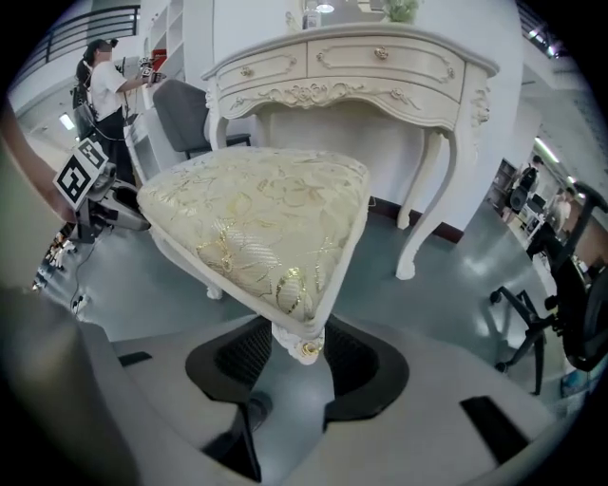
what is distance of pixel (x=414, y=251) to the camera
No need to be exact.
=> Approximately 46 centimetres.
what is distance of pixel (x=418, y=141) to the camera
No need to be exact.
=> Approximately 53 centimetres.
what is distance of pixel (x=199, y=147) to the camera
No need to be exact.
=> Approximately 63 centimetres.
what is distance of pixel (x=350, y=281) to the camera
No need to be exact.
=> Approximately 56 centimetres.
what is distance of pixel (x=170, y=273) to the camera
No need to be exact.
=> Approximately 52 centimetres.
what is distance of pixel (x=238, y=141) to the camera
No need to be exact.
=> Approximately 78 centimetres.
